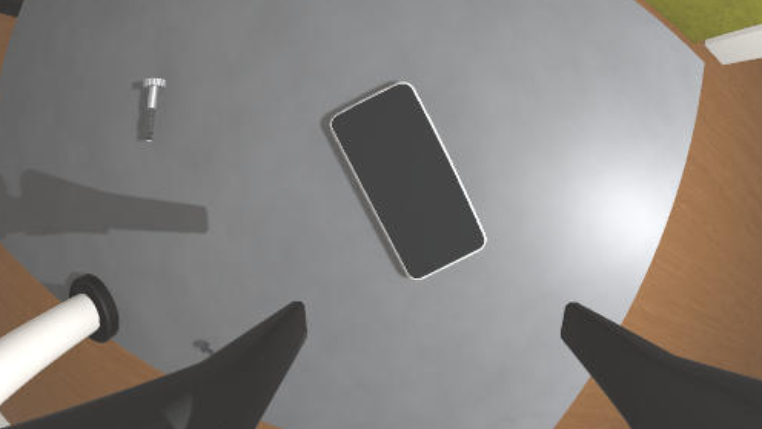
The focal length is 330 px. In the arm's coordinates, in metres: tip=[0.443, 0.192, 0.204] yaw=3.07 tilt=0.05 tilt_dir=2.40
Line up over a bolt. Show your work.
Bolt: pixel (152, 103)
Spot straight below the gripper: (415, 240)
Gap right in the image ~ -0.247 m
Gap up in the image ~ 0.135 m
Image right, in the arm's axes = (cos(yaw), sin(yaw)) = (cos(3.07), sin(3.07)) = (-0.997, 0.072)
Image up, in the arm's axes = (-sin(yaw), cos(yaw)) = (-0.072, -0.997)
Move = gap right * image right + gap up * image up = -0.247 * (-0.997, 0.072) + 0.135 * (-0.072, -0.997) = (0.237, -0.152) m
Goal = tip + move = (0.443, 0.192) + (0.237, -0.152) = (0.680, 0.040) m
Length of the move = sqrt(0.237**2 + (-0.152)**2) = 0.282 m
Lined up to begin with (within 0.02 m)? 0.282 >= 0.02, so no
